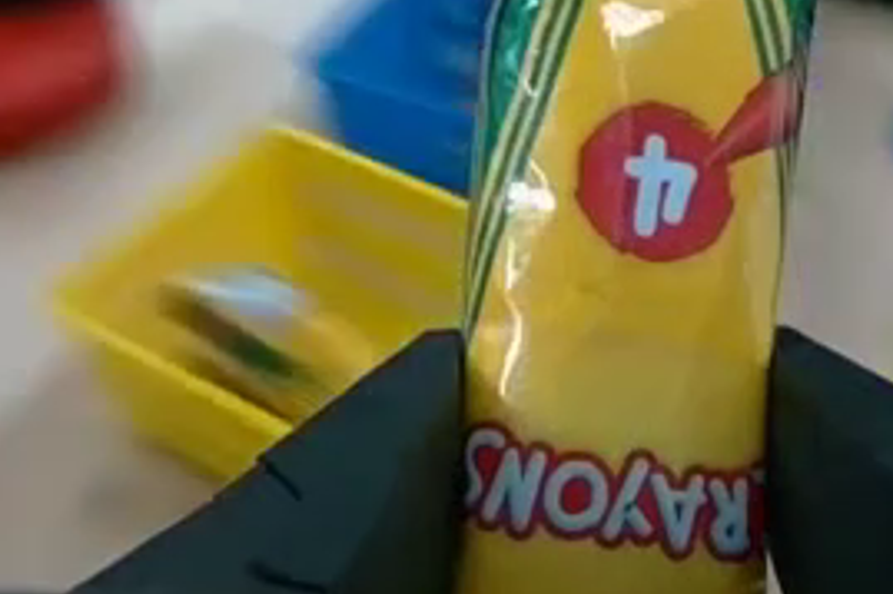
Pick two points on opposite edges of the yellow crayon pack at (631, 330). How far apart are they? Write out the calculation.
Physical span: about 2.8 cm
Edges: (462, 319), (770, 340)
Span in pixels = sqrt((770 - 462)^2 + (340 - 319)^2) = 309 px
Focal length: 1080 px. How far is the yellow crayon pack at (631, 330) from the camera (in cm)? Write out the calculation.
Distance = focal length * physical span / span in pixels = 1080 * 2.8 / 309 = 9.8 cm
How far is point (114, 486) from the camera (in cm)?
32.9
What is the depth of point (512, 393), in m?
0.094
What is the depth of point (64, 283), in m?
0.317
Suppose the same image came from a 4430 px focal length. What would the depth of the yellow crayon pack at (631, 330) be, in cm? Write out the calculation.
Distance = focal length * physical span / span in pixels = 4430 * 2.8 / 309 = 40.1 cm
